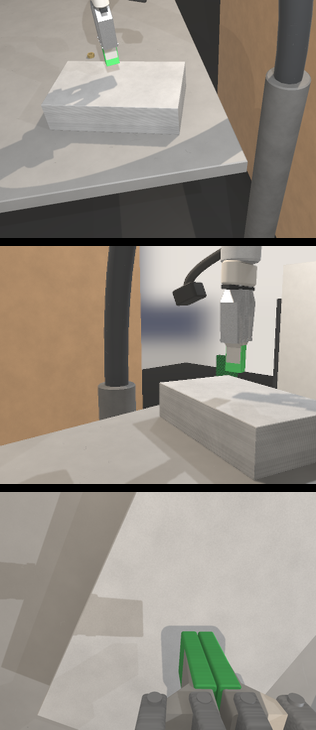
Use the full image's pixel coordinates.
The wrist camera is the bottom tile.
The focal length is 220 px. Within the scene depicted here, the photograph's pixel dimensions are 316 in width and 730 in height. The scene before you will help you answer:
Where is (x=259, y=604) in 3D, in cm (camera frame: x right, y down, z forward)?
(6.7, -0.4, 14.9)

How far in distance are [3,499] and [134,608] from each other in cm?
14.3

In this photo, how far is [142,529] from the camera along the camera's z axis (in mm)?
131

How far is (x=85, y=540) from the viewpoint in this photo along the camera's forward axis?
19.4 centimetres

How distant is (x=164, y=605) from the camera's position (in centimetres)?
14.8

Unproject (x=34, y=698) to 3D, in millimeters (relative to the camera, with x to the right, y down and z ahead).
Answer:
(-138, 97, 251)

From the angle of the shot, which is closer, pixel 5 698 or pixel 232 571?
pixel 232 571

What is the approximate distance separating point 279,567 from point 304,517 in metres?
0.030

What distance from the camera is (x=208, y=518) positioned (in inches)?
5.11

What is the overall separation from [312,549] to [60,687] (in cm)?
19.5

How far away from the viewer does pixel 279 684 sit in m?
0.252

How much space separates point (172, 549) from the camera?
0.135 metres

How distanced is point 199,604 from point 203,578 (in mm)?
17

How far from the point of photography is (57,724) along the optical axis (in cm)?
26.5

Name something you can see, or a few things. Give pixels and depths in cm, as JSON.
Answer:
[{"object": "box", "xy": [189, 585], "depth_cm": 14.4}]

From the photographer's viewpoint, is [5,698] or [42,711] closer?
[42,711]

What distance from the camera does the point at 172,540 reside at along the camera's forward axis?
0.134 metres

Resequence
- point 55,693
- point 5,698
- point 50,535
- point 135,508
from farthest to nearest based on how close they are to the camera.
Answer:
point 5,698
point 50,535
point 55,693
point 135,508
